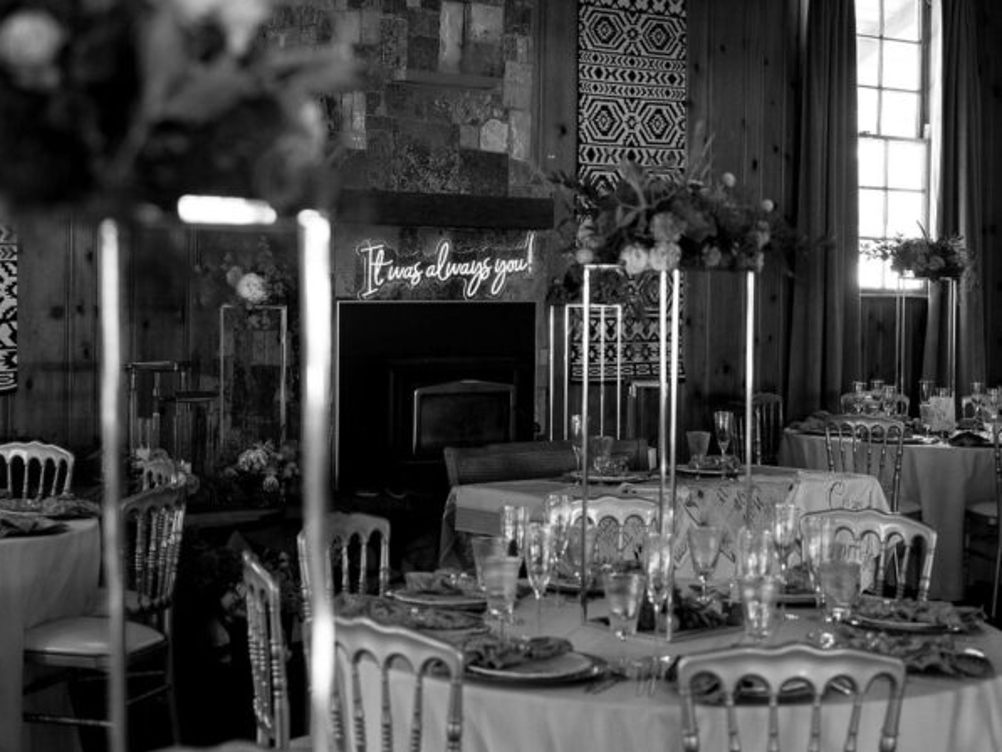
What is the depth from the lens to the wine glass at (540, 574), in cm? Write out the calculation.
Edges: (538, 521), (538, 616)
Actual span across the view ~ 21.1 cm
Apparent span = 616 - 521 = 95 px
Focal length ~ 1780 px
Distance = focal length * actual span / apparent span = 1780 * 21.1 / 95 = 395.3 cm
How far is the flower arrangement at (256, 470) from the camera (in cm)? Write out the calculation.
Edges: (212, 476), (300, 475)
Actual span across the view ~ 36.3 cm
Apparent span = sqrt((300 - 212)**2 + (476 - 475)**2) = 88 px
Distance = focal length * actual span / apparent span = 1780 * 36.3 / 88 = 734.2 cm
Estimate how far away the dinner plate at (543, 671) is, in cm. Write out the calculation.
Edges: (467, 677), (595, 661)
Actual span across the view ~ 25.3 cm
Apparent span = sqrt((595 - 467)**2 + (677 - 661)**2) = 129 px
Distance = focal length * actual span / apparent span = 1780 * 25.3 / 129 = 349.1 cm
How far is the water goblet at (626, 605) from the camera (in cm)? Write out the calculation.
Edges: (623, 564), (623, 638)
Actual span across the view ~ 15.3 cm
Apparent span = 638 - 564 = 74 px
Distance = focal length * actual span / apparent span = 1780 * 15.3 / 74 = 368.0 cm
